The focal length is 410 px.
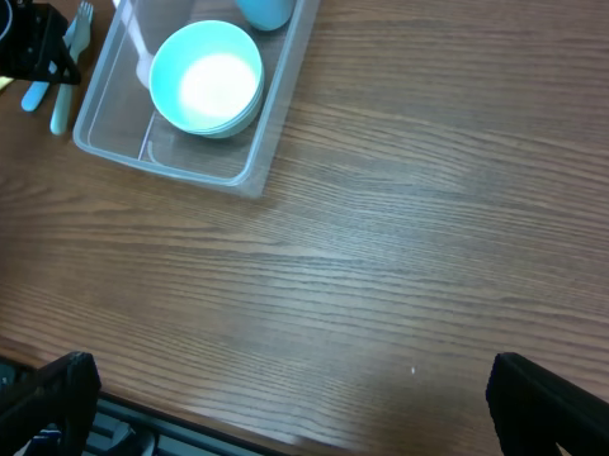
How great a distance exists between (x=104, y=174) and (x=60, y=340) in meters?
0.20

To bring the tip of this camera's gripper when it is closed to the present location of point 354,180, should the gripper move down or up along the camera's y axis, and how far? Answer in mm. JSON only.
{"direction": "up", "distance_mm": 85}

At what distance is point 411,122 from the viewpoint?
1.461 feet

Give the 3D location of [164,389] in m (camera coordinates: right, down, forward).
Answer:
(-0.149, 0.172, 0.431)

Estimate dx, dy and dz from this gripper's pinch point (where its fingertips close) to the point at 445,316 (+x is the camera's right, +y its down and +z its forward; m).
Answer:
(0.142, 0.051, 0.312)

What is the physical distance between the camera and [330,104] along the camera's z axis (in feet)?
1.51

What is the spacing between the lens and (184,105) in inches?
17.95

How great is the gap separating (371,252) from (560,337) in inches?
7.45

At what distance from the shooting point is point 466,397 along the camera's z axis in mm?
392

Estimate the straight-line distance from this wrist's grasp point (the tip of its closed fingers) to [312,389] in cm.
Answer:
34.1

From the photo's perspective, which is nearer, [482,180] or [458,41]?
[482,180]

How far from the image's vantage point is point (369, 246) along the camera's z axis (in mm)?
428

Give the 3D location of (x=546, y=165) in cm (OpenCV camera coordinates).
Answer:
(24.1, -6.3, 41.9)

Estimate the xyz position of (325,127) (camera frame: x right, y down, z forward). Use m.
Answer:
(0.023, -0.112, 0.458)

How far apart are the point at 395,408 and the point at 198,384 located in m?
0.20

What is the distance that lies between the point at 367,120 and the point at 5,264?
0.46 meters

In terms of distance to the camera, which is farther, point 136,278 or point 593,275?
point 136,278

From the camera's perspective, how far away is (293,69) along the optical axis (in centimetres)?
44.7

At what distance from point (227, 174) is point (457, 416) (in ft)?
1.11

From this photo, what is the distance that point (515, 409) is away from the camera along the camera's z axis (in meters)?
0.09

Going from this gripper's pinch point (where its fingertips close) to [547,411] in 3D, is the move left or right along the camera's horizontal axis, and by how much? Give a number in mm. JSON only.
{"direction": "right", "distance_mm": 48}

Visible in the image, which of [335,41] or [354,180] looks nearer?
[354,180]

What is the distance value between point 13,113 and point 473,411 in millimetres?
644

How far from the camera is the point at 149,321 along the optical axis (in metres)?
0.45

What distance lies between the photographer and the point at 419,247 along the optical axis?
1.383 ft
